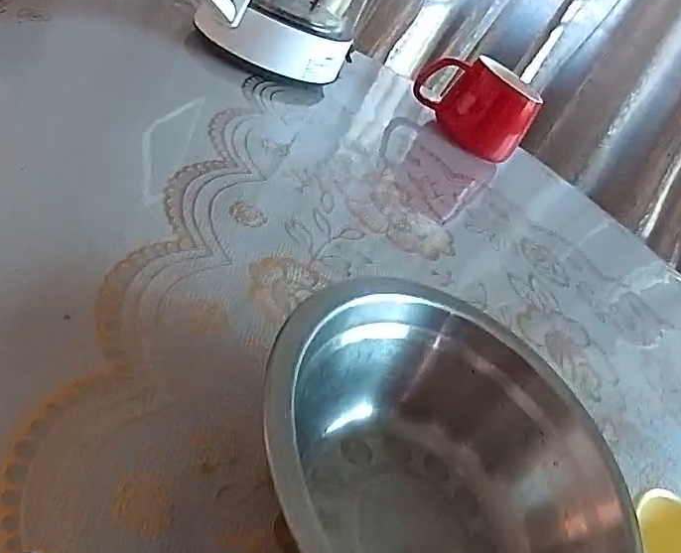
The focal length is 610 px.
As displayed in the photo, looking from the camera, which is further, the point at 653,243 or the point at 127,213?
the point at 653,243

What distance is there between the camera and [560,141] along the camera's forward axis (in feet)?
5.730

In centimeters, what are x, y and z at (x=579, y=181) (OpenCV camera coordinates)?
(71.9, -30.8, 173.1)

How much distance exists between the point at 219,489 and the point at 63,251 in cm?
12.4

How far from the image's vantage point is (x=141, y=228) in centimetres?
27.8

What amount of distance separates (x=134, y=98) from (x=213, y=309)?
0.183m

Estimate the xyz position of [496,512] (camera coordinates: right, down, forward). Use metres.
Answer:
(0.072, 0.100, 0.249)

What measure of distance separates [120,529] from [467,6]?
1.735 m

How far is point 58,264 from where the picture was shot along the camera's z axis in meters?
0.236

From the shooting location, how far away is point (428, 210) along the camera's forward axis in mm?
456

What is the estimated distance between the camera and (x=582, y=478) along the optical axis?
0.242 m

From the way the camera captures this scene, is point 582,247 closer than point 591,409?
No

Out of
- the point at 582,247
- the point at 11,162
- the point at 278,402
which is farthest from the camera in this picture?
the point at 582,247

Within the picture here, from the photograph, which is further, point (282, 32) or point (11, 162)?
point (282, 32)

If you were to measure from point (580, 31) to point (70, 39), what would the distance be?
5.216 ft

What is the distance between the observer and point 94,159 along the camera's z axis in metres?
0.301

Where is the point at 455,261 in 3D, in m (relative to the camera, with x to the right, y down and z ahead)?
(0.080, -0.012, 0.420)

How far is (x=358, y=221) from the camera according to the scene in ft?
1.271

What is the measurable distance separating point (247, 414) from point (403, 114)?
1.432ft

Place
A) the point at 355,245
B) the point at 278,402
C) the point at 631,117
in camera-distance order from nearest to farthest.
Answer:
the point at 278,402 → the point at 355,245 → the point at 631,117

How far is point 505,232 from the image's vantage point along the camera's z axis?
20.12 inches

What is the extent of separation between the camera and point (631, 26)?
60.40 inches

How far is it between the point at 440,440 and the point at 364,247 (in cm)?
14.5
